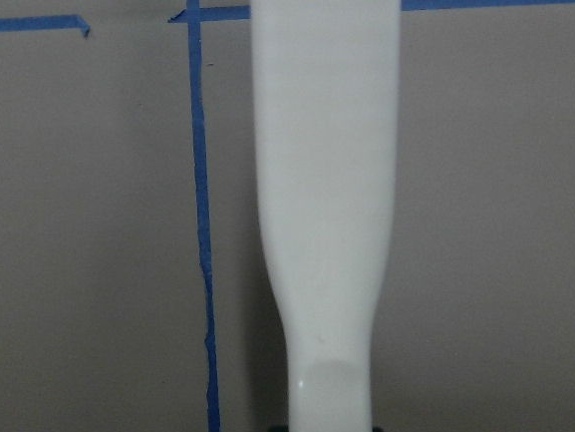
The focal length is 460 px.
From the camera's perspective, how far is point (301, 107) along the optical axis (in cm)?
13.1

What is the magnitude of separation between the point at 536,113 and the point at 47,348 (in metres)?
0.435

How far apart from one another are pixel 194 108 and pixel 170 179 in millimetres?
59

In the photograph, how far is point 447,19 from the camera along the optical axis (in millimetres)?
348

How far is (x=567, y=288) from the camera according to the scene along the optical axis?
1.224 ft

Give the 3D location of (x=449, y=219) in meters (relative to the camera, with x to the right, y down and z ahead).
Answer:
(0.129, 0.003, 0.367)

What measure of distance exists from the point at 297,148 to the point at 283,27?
0.111ft

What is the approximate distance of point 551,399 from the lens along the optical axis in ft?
1.257

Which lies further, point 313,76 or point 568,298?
point 568,298

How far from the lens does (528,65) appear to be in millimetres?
352

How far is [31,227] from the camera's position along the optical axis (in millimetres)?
369

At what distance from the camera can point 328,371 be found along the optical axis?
0.464ft

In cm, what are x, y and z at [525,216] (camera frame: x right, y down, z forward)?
(18.9, 0.0, 36.6)

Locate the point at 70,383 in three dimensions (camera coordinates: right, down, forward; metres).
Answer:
(-0.180, 0.139, 0.384)

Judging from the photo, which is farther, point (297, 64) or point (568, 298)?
point (568, 298)

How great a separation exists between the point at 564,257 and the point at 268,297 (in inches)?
9.42

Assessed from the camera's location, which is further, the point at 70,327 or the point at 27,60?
the point at 70,327

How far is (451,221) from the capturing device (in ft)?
1.204

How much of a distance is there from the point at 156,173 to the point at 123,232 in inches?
2.19

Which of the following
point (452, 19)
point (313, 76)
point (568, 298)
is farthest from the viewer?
point (568, 298)

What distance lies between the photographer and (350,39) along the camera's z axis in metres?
0.128

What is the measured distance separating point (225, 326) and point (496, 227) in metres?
0.231

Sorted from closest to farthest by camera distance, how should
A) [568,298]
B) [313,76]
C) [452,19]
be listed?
[313,76], [452,19], [568,298]
